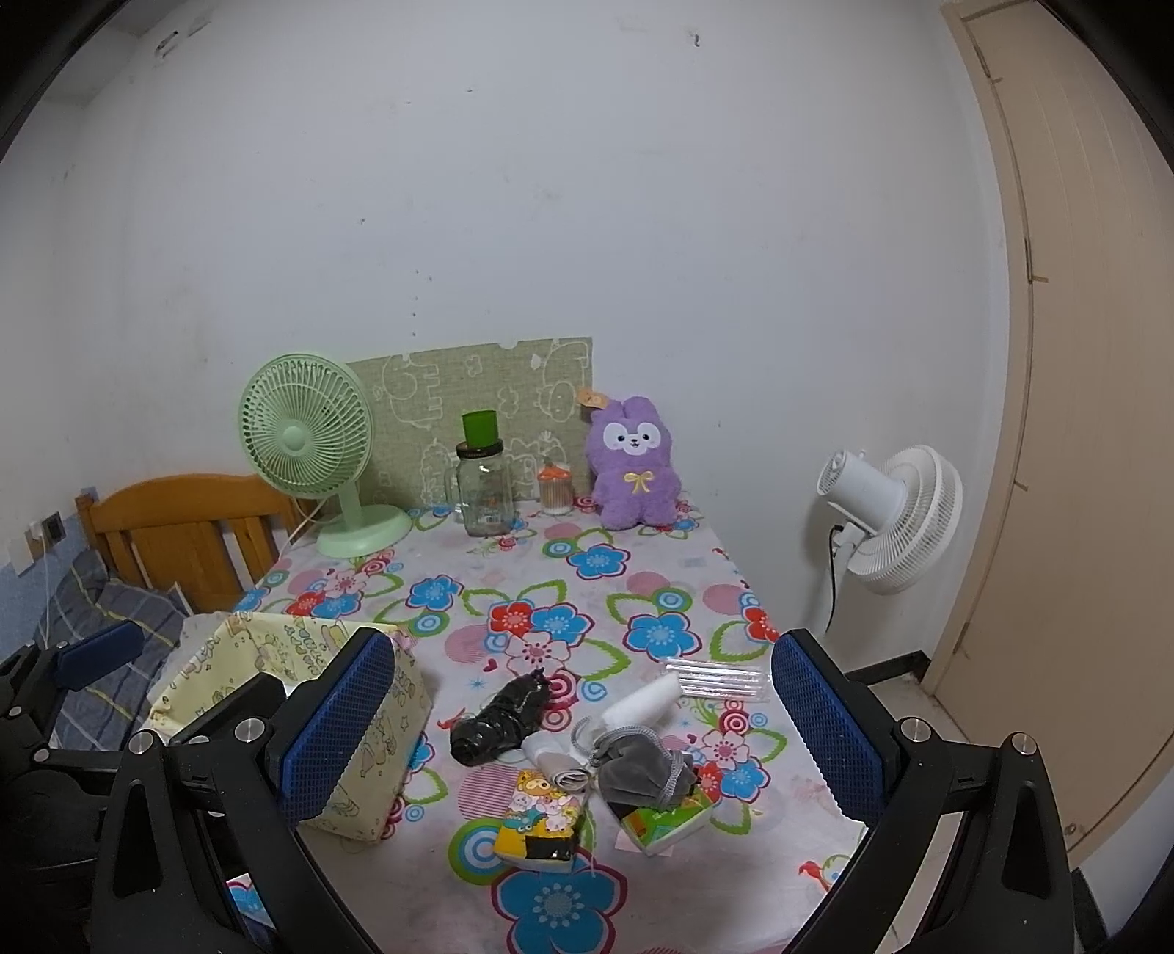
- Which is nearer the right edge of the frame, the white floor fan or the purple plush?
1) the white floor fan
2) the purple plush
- 1
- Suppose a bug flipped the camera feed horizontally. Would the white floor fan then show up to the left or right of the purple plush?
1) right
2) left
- 2
